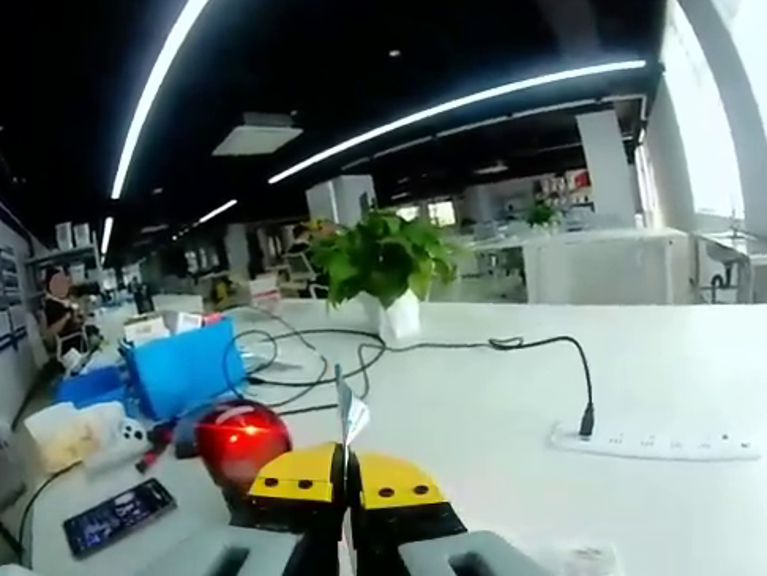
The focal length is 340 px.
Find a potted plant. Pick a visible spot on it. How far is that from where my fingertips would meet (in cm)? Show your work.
Where the fingertips would meet: at (387, 423), depth ~ 12.8 cm
Potted plant: at (382, 269), depth ~ 73.7 cm
Forward = object depth - fingertip depth = 73.7 - 12.8 = 60.9 cm
Right of the fingertips ~ 3.9 cm
Down from the fingertips ~ -9.4 cm
Distance = sqrt(forward**2 + right**2 + down**2) = sqrt(60.9**2 + 3.9**2 + (-9.4)**2) = 61.7 cm
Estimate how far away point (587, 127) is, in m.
3.689
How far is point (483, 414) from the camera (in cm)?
41.7
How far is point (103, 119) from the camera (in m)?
2.376
